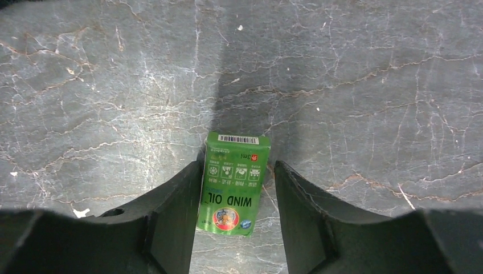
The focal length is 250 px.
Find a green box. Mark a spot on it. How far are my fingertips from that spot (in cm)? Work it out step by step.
Where the fingertips would meet: pixel (237, 165), depth ~ 15.0 cm
Green box: pixel (237, 153), depth ~ 13.1 cm
Ahead = object depth - fingertip depth = 13.1 - 15.0 = -1.9 cm
Right of the fingertips ~ 0.0 cm
Down from the fingertips ~ -0.8 cm
Straight-line distance = sqrt(ahead**2 + right**2 + down**2) = sqrt((-1.9)**2 + 0.0**2 + (-0.8)**2) = 2.1 cm
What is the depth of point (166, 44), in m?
0.132
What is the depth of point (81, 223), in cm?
4.1
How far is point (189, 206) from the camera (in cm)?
10.9
